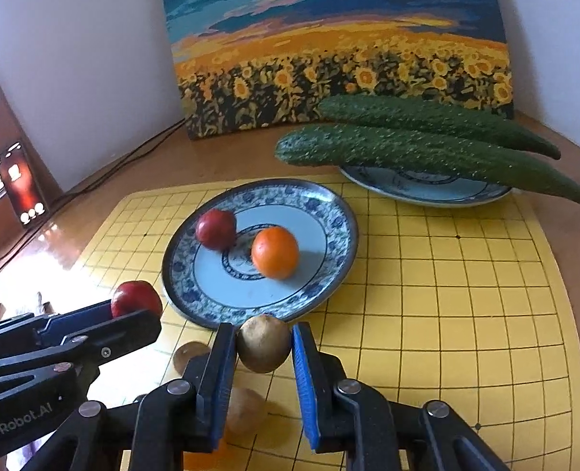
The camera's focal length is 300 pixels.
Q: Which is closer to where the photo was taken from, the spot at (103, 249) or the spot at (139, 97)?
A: The spot at (103, 249)
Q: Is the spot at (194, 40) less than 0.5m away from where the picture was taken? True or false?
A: True
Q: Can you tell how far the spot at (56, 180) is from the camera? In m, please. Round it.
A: About 0.44m
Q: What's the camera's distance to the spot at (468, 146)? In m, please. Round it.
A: About 0.18m
